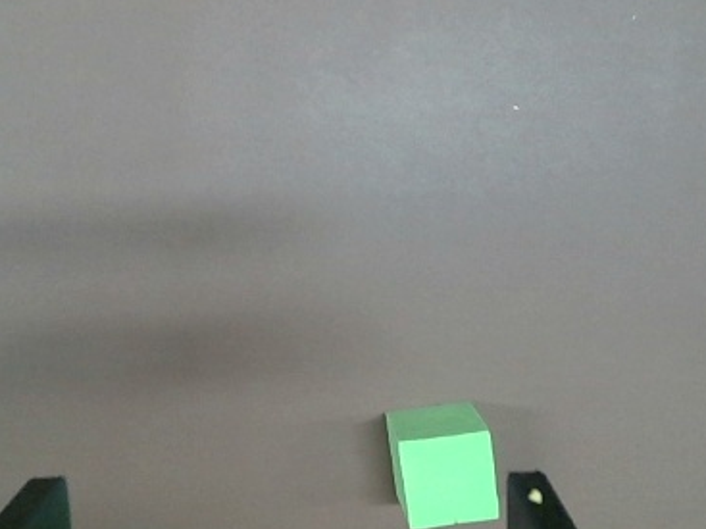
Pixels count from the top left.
For the green cube, is its width over 100 millimetres? Answer yes or no. no
